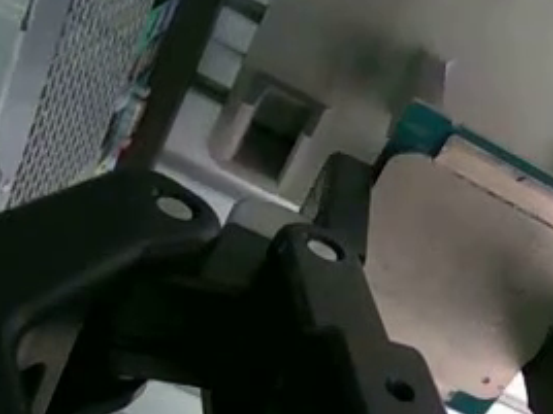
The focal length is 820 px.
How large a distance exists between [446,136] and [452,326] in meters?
0.036

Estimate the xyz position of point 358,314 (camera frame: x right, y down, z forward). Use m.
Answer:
(0.010, 0.013, 0.098)

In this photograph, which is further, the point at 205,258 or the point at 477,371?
the point at 477,371

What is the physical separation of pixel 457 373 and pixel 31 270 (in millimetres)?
91

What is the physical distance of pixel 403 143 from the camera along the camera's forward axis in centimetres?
13.7

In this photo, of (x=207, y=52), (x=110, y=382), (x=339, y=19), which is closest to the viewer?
(x=110, y=382)

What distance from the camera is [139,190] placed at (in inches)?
4.36

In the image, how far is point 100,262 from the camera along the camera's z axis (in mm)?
94

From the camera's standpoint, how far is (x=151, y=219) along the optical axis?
0.347 ft

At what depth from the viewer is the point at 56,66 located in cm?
23.0

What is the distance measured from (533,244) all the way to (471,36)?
21.3 centimetres

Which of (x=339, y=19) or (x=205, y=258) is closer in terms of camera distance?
(x=205, y=258)

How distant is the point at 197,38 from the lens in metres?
0.346

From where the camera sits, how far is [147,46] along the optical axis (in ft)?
1.080

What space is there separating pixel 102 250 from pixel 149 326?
0.049ft

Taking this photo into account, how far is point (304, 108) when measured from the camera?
352 mm

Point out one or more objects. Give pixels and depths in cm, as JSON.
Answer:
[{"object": "cpu", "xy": [479, 283], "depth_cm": 14.4}]

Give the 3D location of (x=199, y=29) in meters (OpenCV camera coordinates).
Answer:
(-0.029, -0.070, 0.344)
